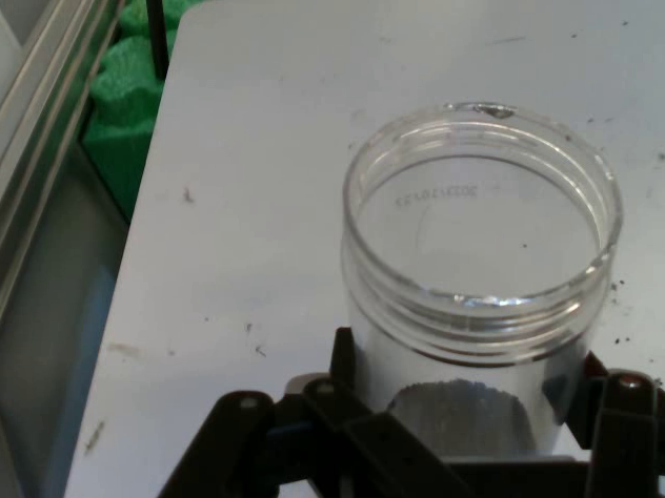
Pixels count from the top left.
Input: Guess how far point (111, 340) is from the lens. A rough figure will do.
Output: About 15 inches
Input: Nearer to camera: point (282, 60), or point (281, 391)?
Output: Point (281, 391)
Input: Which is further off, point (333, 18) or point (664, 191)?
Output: Point (333, 18)
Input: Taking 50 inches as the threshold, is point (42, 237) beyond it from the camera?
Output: No
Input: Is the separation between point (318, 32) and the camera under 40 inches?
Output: Yes
